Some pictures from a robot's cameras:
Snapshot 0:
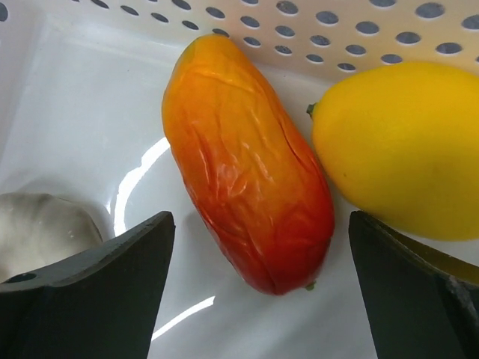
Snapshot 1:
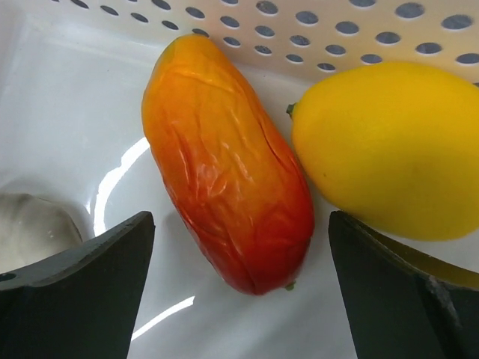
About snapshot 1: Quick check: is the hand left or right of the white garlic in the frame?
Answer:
right
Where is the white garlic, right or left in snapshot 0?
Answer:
left
